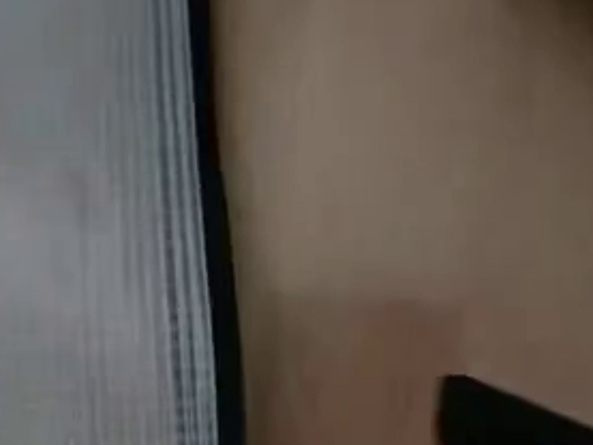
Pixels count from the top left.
Give the 3D distance separating the spot at pixel [5, 345] and the spot at pixel [219, 384]. [m] No need to be exact. Around 0.06 metres
How far from the camera would you say the spot at pixel [242, 345] is, in m? No need to be exact. Around 0.17 metres
Report the depth value at the spot at pixel [219, 384]. [m] No need to be exact. Around 0.17 metres
